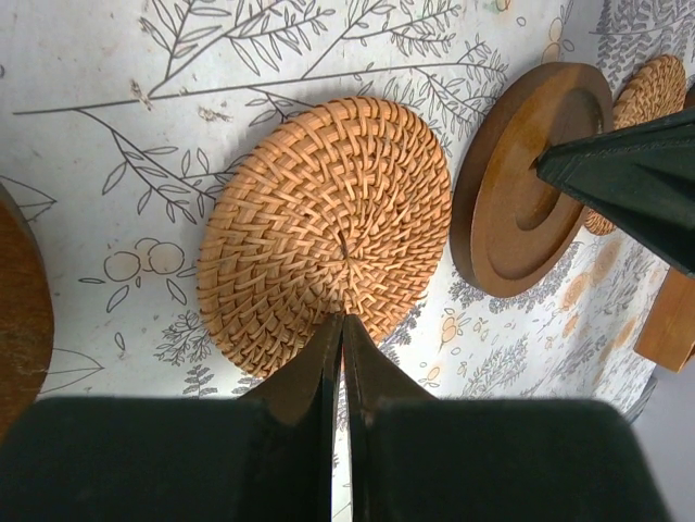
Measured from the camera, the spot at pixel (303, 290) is 13 cm away.
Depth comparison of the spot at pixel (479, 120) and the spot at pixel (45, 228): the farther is the spot at pixel (479, 120).
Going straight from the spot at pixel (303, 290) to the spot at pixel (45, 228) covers 7 cm.
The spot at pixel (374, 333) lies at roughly 16 cm from the camera.
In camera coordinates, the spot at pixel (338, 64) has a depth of 12 cm.
